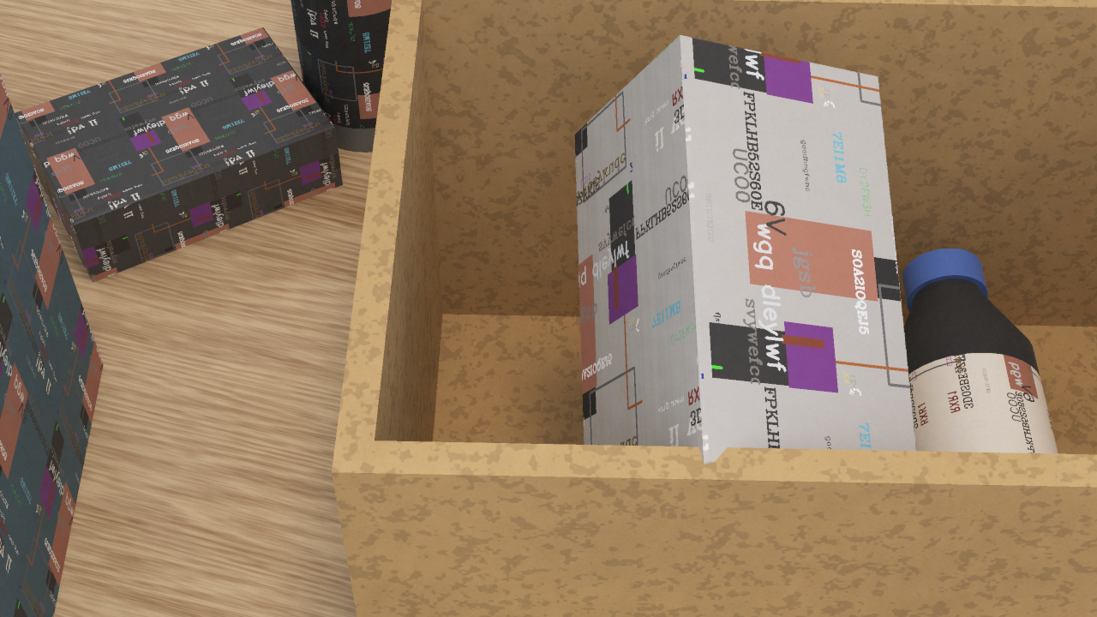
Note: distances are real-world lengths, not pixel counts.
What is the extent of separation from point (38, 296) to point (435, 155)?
0.15m

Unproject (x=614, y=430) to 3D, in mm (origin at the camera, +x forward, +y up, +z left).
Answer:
(422, -35, -19)

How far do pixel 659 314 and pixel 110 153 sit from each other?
32.0 centimetres

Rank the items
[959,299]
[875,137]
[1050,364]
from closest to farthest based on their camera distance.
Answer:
[875,137] < [959,299] < [1050,364]

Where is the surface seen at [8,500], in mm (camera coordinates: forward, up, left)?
(483, -63, 177)

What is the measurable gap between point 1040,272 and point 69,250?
409 millimetres

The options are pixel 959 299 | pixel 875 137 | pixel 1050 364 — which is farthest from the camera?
pixel 1050 364

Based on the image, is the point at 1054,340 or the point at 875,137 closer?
the point at 875,137

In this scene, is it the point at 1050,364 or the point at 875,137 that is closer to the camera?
the point at 875,137

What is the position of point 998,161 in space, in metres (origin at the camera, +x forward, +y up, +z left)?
(0.548, 0.054, -0.167)

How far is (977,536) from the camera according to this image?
38.9cm

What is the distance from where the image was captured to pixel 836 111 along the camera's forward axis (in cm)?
42.6

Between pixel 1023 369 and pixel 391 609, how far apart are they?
23.8cm

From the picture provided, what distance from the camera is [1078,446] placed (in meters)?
0.58

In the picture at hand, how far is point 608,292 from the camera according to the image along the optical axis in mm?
436

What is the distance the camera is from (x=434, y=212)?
0.56m

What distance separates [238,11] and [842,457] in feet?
1.57

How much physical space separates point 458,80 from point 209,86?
18.2 cm

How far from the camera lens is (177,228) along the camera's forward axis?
25.02 inches

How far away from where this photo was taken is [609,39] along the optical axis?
506mm

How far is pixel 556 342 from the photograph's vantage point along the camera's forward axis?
61.1 centimetres

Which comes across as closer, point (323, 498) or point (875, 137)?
point (875, 137)

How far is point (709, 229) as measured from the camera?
0.40m
